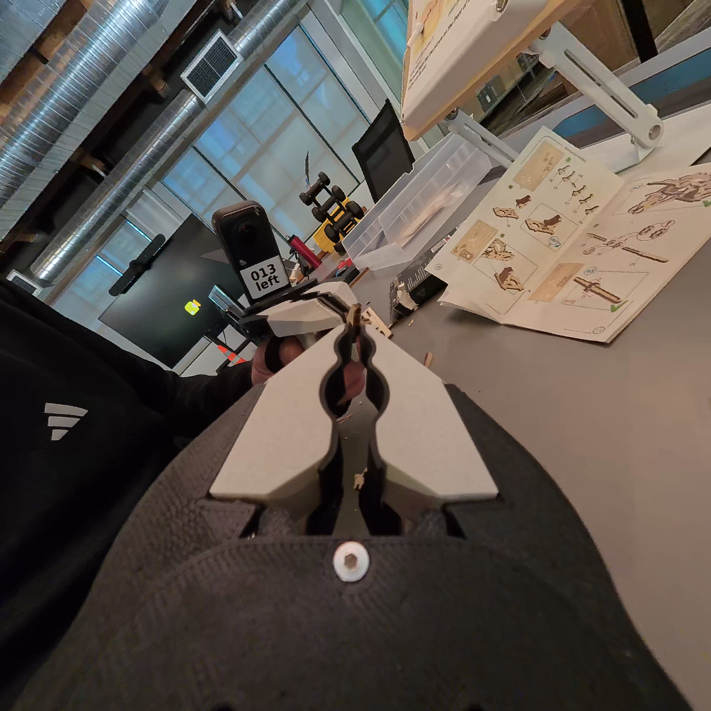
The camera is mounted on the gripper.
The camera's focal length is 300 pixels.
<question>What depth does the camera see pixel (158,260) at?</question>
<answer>3433 millimeters</answer>
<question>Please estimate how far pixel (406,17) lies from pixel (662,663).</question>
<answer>6259 millimeters</answer>
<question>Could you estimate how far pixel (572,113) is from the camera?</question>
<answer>486 millimeters</answer>
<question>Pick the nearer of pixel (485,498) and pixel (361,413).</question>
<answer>pixel (485,498)</answer>
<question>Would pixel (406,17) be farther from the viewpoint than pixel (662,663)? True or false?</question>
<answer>true</answer>
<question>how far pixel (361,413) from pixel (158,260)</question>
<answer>4019 millimeters</answer>
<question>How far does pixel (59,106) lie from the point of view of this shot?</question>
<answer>2340 millimeters</answer>
